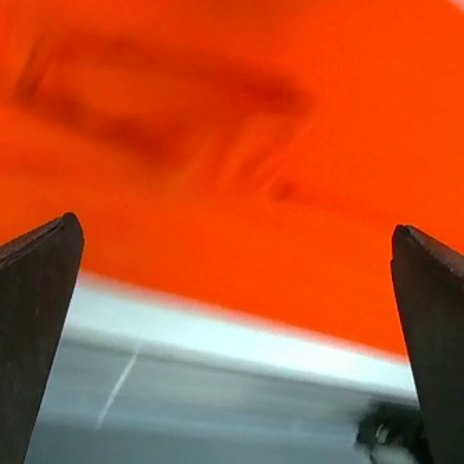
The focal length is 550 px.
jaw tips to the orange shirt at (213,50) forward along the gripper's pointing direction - 0.179 metres
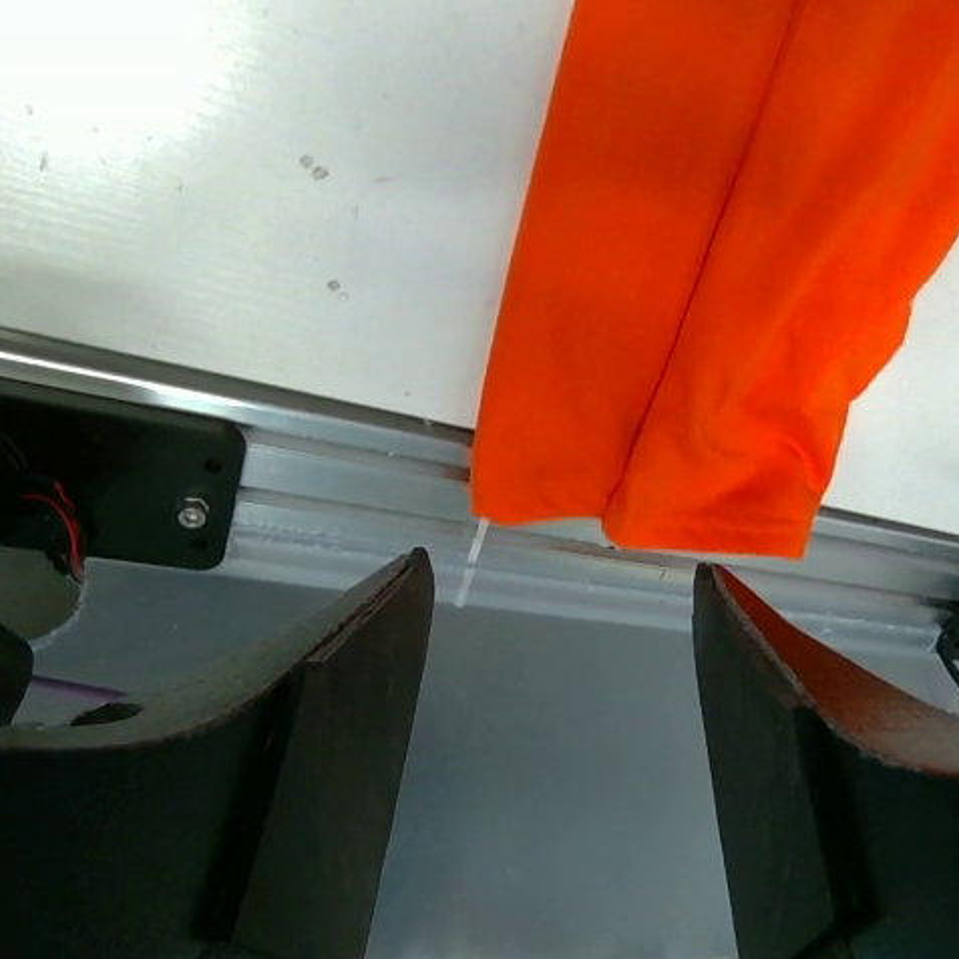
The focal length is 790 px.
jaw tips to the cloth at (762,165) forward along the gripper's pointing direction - 0.186 metres
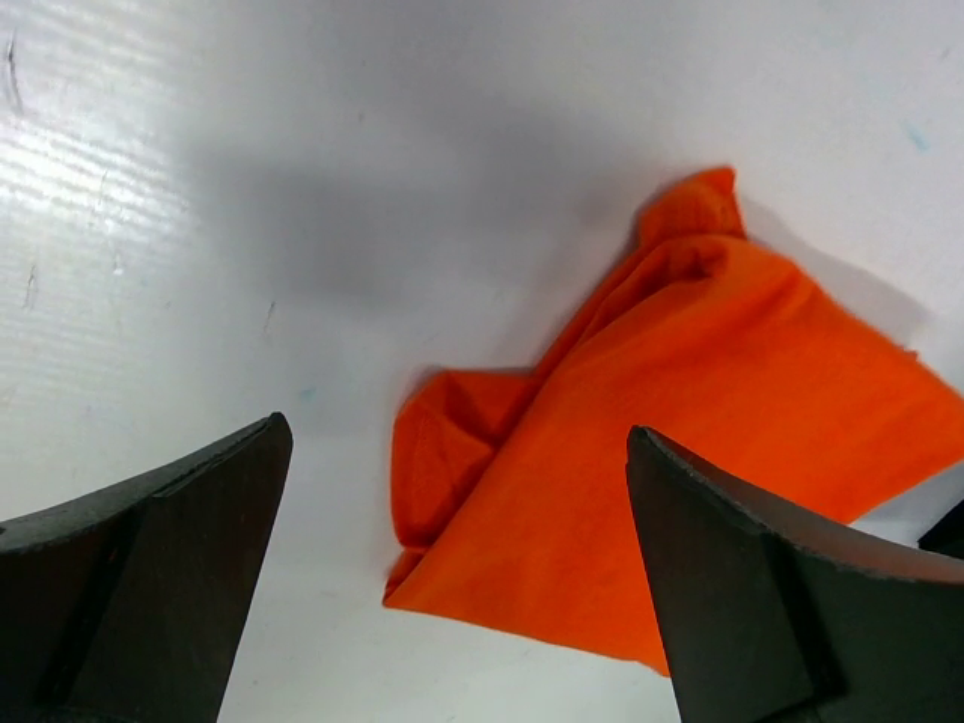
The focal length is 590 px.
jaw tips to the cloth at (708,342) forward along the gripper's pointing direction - 0.067 metres
